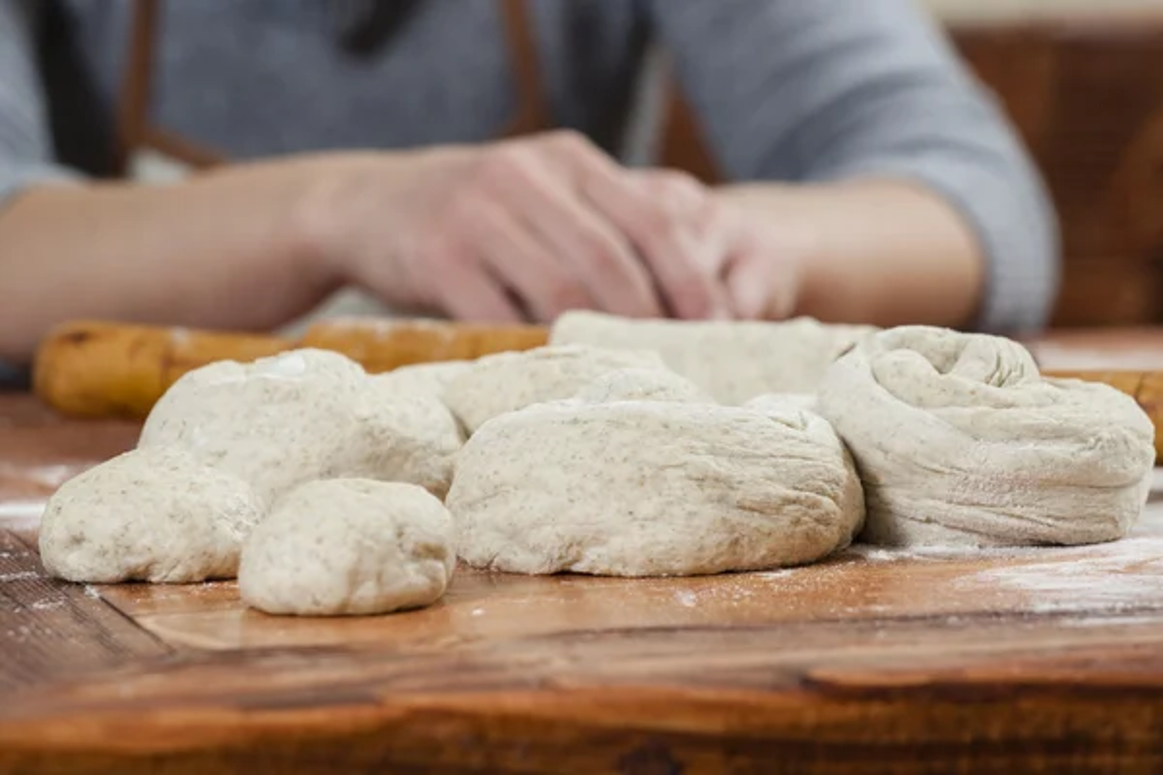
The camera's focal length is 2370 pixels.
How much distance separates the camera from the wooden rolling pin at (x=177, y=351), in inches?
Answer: 39.2 in
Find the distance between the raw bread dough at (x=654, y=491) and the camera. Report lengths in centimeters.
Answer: 76.2 cm
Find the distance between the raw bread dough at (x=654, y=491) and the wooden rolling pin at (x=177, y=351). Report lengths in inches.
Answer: 12.1 in
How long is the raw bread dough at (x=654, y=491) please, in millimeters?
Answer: 133 mm
